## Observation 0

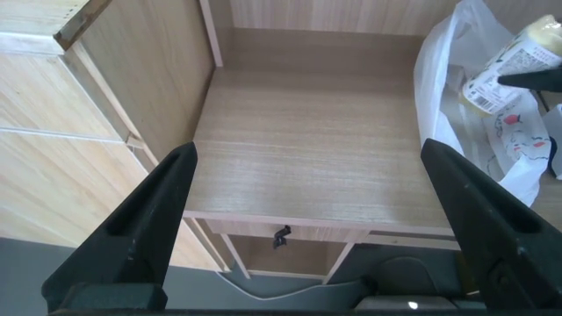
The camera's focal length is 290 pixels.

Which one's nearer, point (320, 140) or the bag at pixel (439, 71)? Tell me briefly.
The bag at pixel (439, 71) sits closer.
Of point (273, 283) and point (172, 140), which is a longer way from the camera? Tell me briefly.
point (273, 283)
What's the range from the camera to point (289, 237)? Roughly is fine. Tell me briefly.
22 inches, roughly.
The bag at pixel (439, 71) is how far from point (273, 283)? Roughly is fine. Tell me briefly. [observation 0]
35 inches or so.
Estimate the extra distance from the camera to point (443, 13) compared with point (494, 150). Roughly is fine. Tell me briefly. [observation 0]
I'd say 6 inches.
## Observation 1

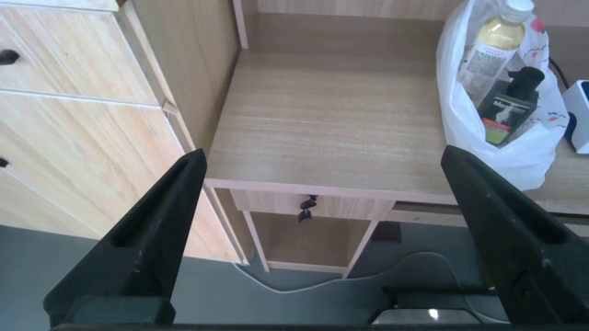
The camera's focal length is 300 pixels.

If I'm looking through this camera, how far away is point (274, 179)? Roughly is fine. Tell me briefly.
About 19 inches from the camera.
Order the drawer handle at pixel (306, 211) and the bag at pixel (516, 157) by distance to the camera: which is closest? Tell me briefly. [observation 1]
Closer: the bag
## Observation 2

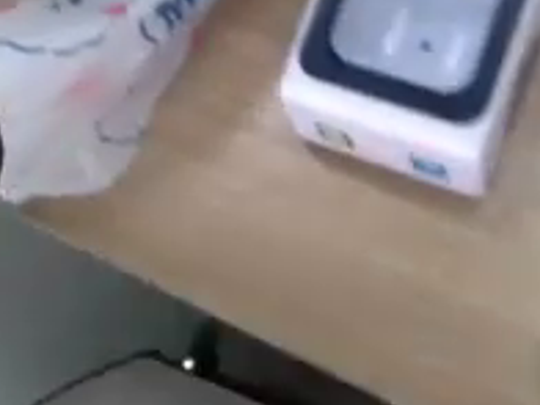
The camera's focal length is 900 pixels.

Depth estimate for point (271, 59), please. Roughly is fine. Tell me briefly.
Point (271, 59) sits about 18 inches away.
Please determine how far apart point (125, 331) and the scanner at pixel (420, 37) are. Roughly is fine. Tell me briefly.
I get 35 inches.
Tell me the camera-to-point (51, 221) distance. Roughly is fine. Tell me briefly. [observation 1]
Roughly 40 inches.
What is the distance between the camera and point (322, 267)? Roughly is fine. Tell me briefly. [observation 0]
I'd say 39 inches.
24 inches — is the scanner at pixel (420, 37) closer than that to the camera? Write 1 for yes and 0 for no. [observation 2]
1
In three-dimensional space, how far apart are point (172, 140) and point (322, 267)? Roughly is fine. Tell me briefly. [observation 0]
Somewhere around 28 inches.
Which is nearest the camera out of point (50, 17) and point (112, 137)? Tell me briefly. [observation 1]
Pretty sure it's point (50, 17).
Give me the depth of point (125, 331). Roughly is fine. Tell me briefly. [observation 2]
Looks like 47 inches.
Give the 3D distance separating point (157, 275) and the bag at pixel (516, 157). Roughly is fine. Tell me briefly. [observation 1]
That's roughly 18 inches.
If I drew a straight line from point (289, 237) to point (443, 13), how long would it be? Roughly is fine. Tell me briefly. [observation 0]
Roughly 23 inches in a straight line.
